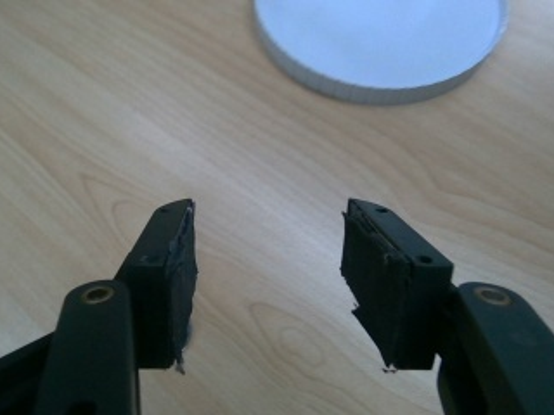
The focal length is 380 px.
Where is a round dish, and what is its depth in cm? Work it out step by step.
Location: (378, 40)
Edges: (267, 52), (490, 52)
Apparent span = 490 − 267 = 223 px
True span ≈ 14.1 cm
Distance from the camera = focal length × true span ÷ apparent span = 380 × 14.1 ÷ 223 = 24.0 cm
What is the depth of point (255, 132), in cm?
23.7
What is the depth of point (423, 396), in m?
0.18
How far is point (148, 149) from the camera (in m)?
0.24
